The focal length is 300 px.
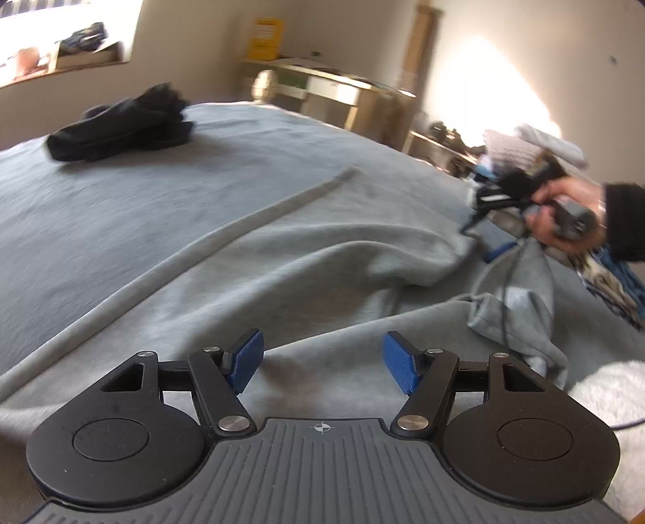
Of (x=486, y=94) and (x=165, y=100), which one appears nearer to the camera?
(x=165, y=100)

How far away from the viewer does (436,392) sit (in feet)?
0.234

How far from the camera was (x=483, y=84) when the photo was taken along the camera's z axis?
1259 mm

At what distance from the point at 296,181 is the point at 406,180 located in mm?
268

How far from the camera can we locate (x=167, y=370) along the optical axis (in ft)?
0.273

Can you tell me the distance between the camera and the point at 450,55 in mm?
1276

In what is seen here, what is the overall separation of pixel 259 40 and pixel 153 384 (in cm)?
176.3

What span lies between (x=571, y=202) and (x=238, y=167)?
44.4 centimetres

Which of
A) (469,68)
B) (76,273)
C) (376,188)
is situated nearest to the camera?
(76,273)

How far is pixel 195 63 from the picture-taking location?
1187 millimetres

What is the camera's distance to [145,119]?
0.363 m

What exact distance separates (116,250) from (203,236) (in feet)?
0.270

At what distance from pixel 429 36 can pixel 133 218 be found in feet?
5.907

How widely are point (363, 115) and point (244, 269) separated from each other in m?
1.401

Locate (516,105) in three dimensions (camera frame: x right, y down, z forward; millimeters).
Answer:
(1039, -863, 1217)

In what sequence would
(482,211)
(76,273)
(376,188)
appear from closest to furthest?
(76,273), (482,211), (376,188)

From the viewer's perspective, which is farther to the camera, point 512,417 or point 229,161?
point 229,161

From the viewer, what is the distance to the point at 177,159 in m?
0.396

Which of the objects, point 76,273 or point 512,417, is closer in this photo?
point 512,417

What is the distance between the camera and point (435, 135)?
1.399 meters

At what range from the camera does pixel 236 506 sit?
0.120 ft

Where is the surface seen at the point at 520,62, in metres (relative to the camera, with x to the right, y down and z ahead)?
(1.067, -1.103, 1.100)

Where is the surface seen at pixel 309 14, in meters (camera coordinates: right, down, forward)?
(-0.095, -1.643, 1.475)
